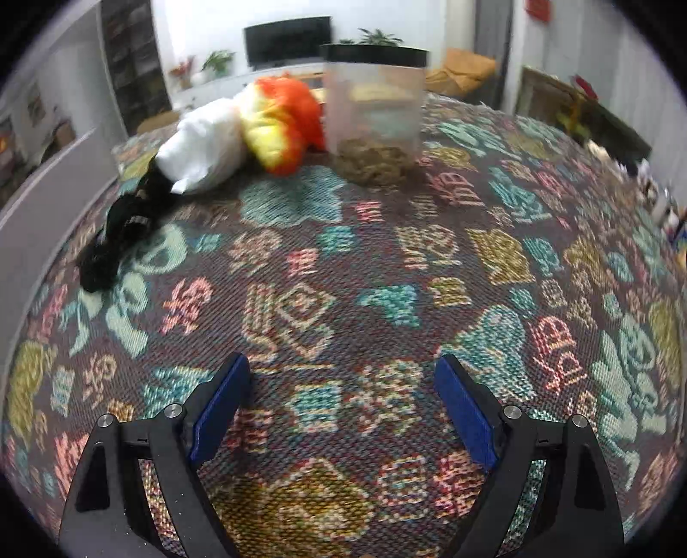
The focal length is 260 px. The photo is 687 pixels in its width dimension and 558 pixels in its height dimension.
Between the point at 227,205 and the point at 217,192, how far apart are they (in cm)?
3.0

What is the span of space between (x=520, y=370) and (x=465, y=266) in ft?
0.240

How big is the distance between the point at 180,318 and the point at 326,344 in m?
0.091

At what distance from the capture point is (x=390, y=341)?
0.418 feet

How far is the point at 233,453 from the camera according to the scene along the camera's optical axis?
0.094 meters

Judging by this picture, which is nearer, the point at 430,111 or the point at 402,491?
the point at 402,491

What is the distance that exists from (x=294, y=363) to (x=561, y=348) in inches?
6.12

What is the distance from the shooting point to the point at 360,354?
0.124m

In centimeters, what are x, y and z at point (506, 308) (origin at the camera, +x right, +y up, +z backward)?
(9.8, -1.4, -13.5)

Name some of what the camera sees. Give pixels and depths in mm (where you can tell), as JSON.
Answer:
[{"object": "clear plastic container", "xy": [374, 116]}, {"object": "patterned tablecloth", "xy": [344, 266], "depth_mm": 158}]

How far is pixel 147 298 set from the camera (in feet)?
0.486

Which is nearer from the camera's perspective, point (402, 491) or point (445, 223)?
point (402, 491)

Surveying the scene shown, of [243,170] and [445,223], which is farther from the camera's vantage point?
[243,170]

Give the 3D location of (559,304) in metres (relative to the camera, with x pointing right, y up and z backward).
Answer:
(0.148, -0.013, -0.133)

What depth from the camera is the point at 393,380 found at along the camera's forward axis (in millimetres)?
115

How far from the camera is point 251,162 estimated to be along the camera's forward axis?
25.1 centimetres

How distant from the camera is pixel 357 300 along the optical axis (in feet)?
0.466

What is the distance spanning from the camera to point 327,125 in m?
0.194
